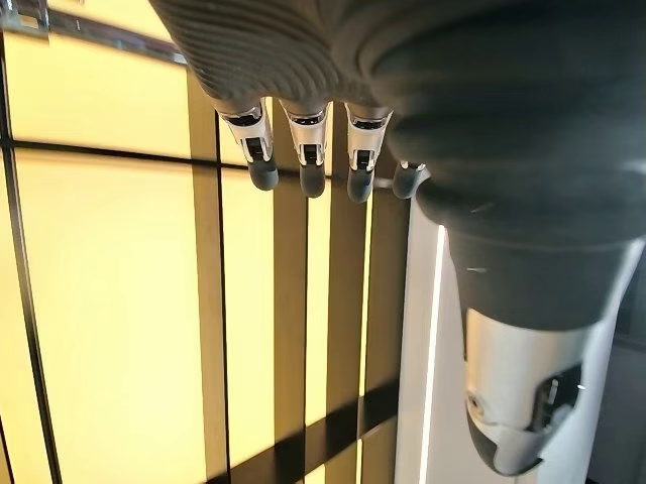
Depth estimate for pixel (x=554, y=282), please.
The camera's distance to pixel (x=554, y=282) comes out to 0.06 m.
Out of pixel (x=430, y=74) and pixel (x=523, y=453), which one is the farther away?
In terms of distance to the camera, between pixel (x=430, y=74) and pixel (x=523, y=453) the larger belongs to pixel (x=523, y=453).
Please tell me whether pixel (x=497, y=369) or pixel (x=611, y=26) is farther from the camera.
Between pixel (x=611, y=26) and pixel (x=497, y=369), the one that lies farther from the camera is pixel (x=497, y=369).
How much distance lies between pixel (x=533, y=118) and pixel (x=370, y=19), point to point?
Pixel (x=370, y=19) lies at a distance from pixel (x=533, y=118) of about 0.03 m.
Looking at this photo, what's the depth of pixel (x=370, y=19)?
The range from the camera to pixel (x=370, y=19) is 0.05 m.
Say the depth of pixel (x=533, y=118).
The distance between the lens and pixel (x=533, y=118) is 0.05 m.
